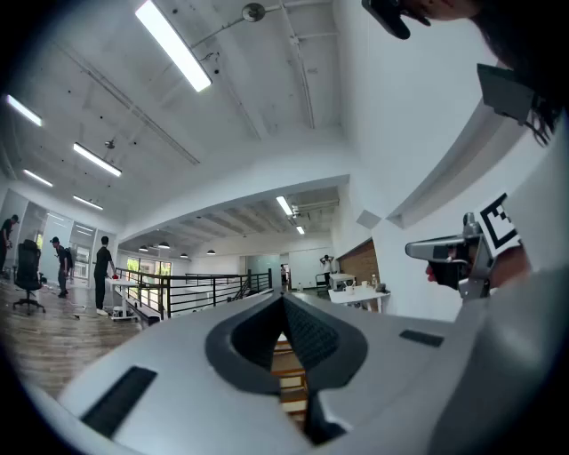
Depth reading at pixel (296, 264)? The distance between the camera and pixel (296, 264) comes out to 6.44 metres.
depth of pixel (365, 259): Judging by eye, pixel (365, 259) is 2.38 metres from the camera.
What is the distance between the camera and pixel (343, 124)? Measured from the camera, pixel (343, 124) is 1.63 metres away.
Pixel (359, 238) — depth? In this image, the depth of pixel (359, 238) is roughly 2.18 metres.
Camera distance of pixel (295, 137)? The camera sees pixel (295, 137) at a depth of 1.91 metres.
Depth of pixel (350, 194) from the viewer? Relative to the camera, pixel (350, 194) sits at a depth of 1.63 metres.
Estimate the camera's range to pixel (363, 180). The distance from the camera to pixel (363, 180) is 1.35 metres.
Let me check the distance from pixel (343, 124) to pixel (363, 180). In the real scene, pixel (343, 124) and pixel (363, 180) are separated by 1.05 metres, point to point.
